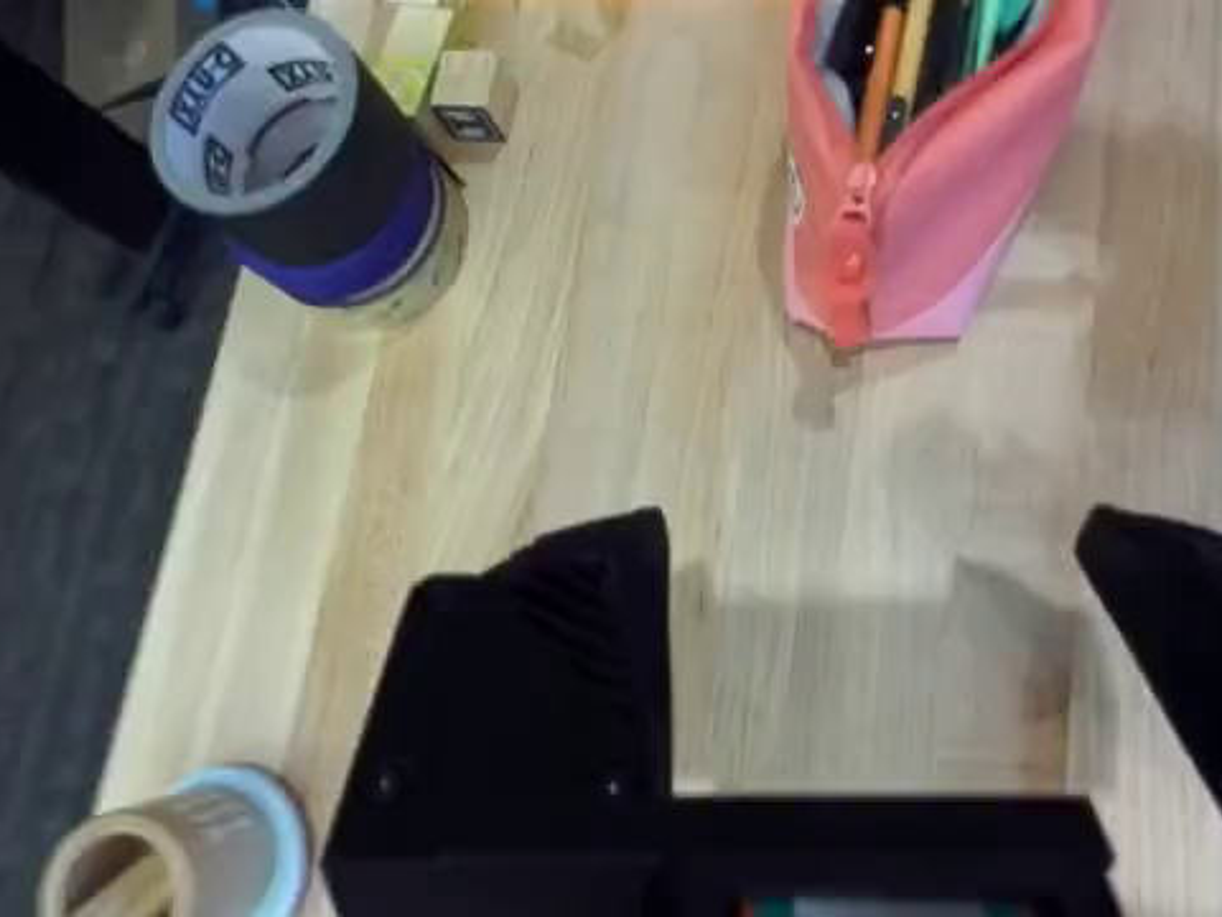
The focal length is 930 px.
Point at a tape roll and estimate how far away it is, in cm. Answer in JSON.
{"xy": [329, 205], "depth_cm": 37.2}
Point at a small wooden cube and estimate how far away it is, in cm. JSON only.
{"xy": [477, 92], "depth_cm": 43.5}
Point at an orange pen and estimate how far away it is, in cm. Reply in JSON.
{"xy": [879, 85], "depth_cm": 37.8}
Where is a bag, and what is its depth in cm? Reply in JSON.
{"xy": [902, 227], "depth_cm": 33.0}
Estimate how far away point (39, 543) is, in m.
1.478
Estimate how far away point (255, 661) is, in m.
0.422
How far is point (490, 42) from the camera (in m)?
0.476
